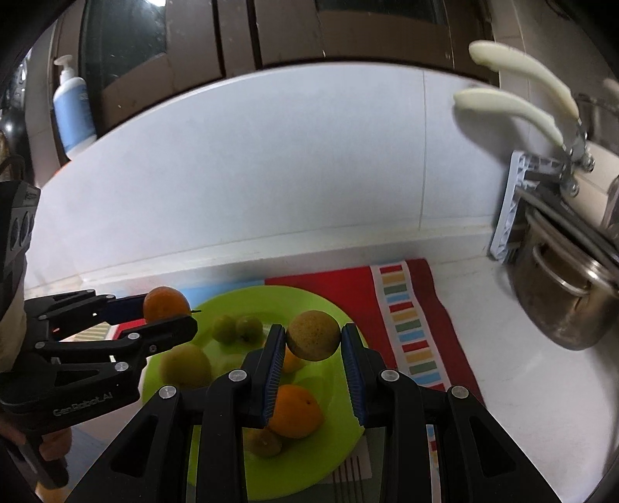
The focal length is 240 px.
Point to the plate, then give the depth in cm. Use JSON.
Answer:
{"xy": [348, 445], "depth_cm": 12.9}

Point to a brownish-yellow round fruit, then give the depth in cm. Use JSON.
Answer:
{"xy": [313, 336], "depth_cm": 11.0}

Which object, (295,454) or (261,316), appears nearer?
(295,454)

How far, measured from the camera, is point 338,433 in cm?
13.9

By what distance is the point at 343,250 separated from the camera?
278 mm

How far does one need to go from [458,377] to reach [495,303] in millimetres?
120

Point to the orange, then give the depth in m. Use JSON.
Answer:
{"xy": [165, 303], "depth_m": 0.135}

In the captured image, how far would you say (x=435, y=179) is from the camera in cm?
24.3

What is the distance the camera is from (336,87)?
18.1 cm

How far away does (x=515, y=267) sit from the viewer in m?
0.235

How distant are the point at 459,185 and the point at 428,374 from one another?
0.224 meters

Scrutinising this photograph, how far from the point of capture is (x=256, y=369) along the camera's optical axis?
7.9 cm

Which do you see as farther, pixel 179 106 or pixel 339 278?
pixel 339 278

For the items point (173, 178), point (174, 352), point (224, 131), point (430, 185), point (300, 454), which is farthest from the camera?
point (430, 185)

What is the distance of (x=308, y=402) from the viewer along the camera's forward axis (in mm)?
145

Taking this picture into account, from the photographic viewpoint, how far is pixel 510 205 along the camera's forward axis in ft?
0.718

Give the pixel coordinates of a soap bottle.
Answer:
(73,112)

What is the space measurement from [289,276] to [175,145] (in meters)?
0.204

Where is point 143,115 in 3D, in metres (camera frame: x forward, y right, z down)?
(0.172, -0.185, -0.164)

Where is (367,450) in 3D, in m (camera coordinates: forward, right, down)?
(0.137, 0.041, 0.139)

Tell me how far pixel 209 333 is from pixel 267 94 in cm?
25.3
